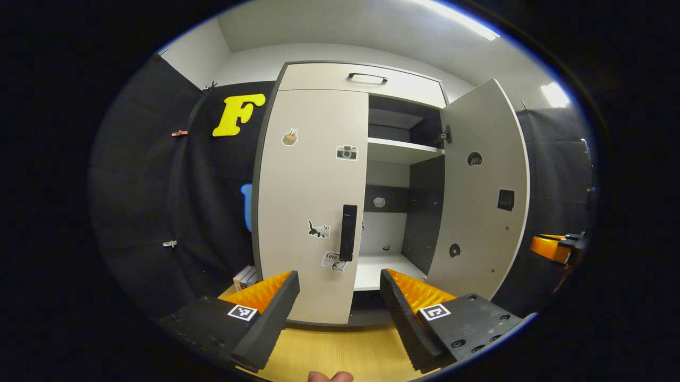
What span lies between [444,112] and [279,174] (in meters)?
0.485

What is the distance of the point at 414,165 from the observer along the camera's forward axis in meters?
0.635

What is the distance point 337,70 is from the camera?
1.242ft

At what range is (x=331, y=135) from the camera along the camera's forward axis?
0.374 meters

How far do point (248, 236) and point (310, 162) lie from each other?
2.062 ft

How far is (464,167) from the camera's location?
0.310 metres

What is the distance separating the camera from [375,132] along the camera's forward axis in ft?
2.191

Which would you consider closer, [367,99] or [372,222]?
[367,99]

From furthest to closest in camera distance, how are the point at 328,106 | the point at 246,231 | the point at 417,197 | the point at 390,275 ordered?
the point at 246,231
the point at 417,197
the point at 328,106
the point at 390,275

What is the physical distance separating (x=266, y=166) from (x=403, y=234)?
2.077 ft

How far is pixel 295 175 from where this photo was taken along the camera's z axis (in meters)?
0.371

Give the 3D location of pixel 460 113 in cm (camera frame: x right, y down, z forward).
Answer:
(29.8, -22.4, 29.2)

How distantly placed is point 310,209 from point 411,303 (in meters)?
0.319

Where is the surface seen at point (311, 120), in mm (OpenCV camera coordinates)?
(-65, -202, 372)

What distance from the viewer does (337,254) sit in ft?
1.255

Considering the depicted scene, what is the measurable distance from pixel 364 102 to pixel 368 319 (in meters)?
0.802

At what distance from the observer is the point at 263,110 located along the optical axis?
2.438ft

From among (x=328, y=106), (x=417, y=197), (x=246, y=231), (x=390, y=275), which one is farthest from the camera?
(x=246, y=231)

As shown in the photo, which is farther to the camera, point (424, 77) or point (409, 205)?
point (409, 205)

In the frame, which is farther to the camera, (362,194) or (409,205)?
(409,205)

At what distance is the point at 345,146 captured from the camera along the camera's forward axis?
37.5 cm

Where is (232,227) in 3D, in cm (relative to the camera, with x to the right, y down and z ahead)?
(-53.8, 19.4, 73.1)

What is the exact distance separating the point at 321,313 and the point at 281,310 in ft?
1.463
